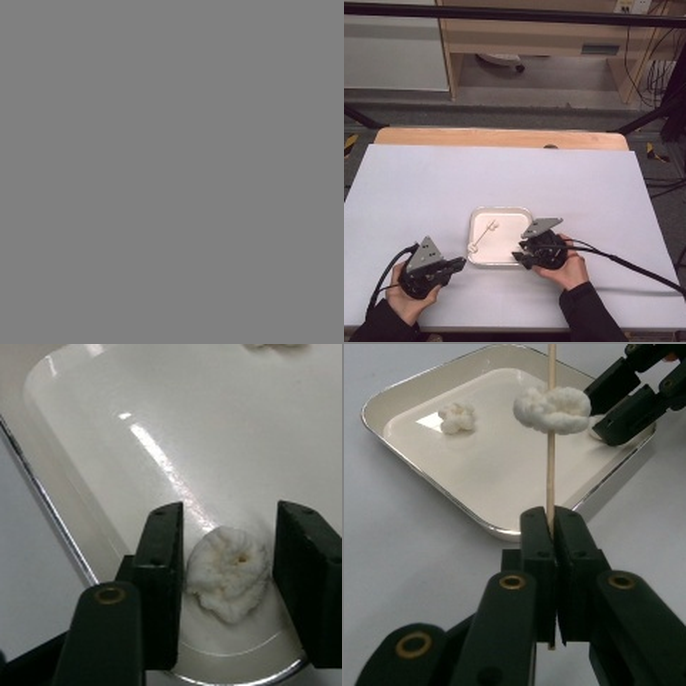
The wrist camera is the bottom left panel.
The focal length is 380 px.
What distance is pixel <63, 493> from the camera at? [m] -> roughly 0.126 metres
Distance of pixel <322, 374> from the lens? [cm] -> roughly 13.7 centimetres
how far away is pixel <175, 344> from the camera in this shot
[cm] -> roughly 15.0 centimetres
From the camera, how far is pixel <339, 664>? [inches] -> roughly 2.7 inches
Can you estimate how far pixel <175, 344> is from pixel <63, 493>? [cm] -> roughly 7.5 centimetres
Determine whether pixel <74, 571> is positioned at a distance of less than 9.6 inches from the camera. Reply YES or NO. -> YES
